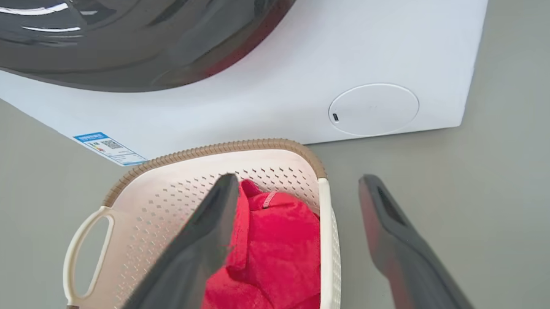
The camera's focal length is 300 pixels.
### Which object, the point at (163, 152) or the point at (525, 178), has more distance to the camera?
point at (163, 152)

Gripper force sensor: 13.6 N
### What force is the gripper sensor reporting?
The gripper force sensor reads 13.6 N.

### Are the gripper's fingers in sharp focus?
No, the gripper's fingers look blurry.

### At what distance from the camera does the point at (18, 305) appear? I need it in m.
0.544

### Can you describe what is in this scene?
A light-colored laundry basket with a tan rim sits on a gray floor, with red fabric inside it. Behind it is the lower part of a white appliance with a dark round door, which looks like a front-loading washing machine. Two dark gripper fingers reach into view from the bottom of the photo.

